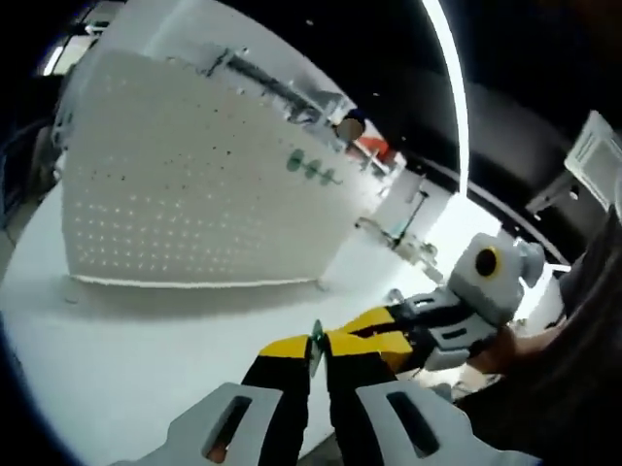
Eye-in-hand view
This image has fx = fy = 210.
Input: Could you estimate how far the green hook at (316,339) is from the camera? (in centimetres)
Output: 10.3 centimetres.
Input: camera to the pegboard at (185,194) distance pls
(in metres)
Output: 0.275 metres.
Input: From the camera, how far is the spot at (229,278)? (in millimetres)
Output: 438 millimetres.
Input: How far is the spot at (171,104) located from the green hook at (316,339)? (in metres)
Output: 0.312 metres.
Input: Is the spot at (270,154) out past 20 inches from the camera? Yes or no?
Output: No.
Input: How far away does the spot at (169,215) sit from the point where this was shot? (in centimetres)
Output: 27.3 centimetres.
